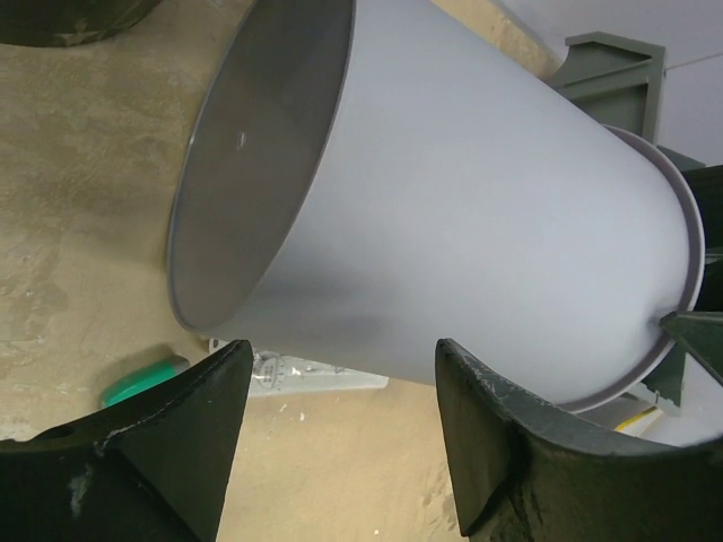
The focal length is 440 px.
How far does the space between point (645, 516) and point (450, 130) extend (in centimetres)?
13.9

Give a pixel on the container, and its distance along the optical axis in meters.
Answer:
(452,203), 0.167 meters

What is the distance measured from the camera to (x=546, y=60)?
65.6cm

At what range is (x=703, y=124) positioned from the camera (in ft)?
2.373

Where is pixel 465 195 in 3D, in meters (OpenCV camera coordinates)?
(0.038, -0.030, 0.169)

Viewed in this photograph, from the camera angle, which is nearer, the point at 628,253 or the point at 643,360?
the point at 628,253

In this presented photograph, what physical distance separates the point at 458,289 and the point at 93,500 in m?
0.147

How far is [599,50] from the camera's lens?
556 millimetres

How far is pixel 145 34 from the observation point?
273 millimetres

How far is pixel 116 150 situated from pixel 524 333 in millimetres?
256

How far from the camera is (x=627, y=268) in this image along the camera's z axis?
232 mm

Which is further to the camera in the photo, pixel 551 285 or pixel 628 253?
pixel 628 253

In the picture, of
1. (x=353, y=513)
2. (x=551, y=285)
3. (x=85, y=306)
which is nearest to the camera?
(x=551, y=285)

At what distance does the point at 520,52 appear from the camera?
23.68 inches

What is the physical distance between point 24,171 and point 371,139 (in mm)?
206

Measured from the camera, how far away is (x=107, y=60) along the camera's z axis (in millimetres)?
260

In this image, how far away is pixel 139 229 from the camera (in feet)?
0.903

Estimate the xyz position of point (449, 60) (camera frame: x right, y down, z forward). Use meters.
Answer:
(0.031, -0.081, 0.164)
